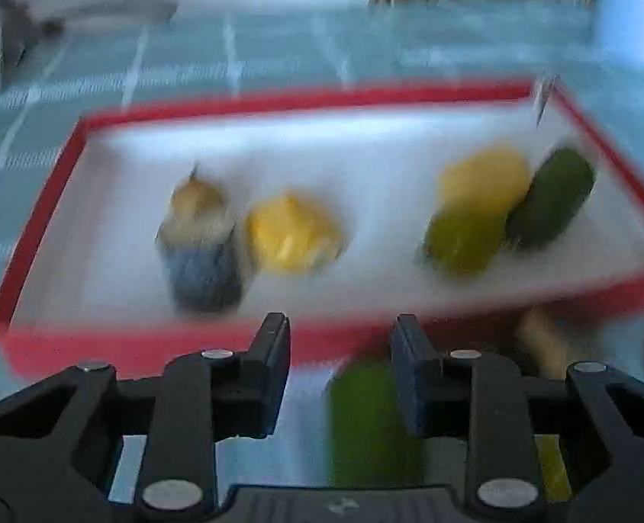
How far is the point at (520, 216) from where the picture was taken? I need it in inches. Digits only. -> 10.6
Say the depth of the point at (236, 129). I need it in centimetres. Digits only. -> 35.3
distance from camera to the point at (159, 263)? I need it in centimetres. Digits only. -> 28.0
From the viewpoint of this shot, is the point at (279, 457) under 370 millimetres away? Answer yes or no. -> yes
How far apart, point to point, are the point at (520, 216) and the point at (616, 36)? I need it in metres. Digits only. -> 0.362
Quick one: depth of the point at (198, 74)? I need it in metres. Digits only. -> 0.458
